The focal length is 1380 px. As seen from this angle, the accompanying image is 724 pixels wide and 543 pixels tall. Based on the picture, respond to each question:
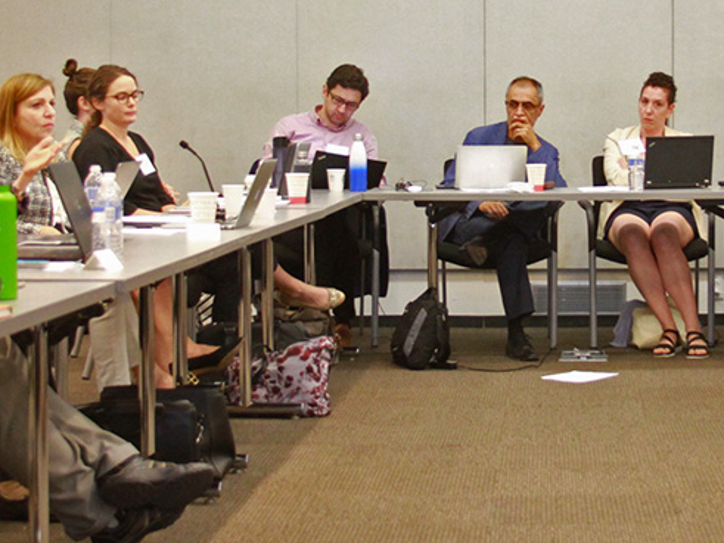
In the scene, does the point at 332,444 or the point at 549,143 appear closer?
the point at 332,444

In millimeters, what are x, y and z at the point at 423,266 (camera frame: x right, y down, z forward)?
(324, -27, 7221)

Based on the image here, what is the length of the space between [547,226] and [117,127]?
6.61ft

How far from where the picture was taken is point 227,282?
5322 mm

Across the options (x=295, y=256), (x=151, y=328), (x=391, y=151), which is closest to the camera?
(x=151, y=328)

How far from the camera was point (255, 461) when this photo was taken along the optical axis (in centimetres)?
423

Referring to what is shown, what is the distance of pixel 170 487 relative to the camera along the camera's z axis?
3.05 m

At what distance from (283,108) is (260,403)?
2.65m

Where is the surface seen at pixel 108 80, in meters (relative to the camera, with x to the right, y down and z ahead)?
(-0.91, -0.69, 5.10)

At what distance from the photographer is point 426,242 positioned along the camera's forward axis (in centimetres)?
705

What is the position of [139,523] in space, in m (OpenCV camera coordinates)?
(-0.49, 0.56, 3.24)

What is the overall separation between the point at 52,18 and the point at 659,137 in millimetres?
3348

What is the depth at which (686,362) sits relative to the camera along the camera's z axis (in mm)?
5794

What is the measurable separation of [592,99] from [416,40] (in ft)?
3.16

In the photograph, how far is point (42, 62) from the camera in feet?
24.4

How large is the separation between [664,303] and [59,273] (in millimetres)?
3592

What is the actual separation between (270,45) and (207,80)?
1.24 feet

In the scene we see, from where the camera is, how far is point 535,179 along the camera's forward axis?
595 cm

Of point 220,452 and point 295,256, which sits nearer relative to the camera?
point 220,452

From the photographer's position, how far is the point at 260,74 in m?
7.27

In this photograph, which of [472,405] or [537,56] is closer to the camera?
[472,405]

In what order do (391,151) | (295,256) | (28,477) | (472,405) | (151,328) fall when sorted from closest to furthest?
1. (28,477)
2. (151,328)
3. (472,405)
4. (295,256)
5. (391,151)

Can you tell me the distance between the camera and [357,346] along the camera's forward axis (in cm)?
651
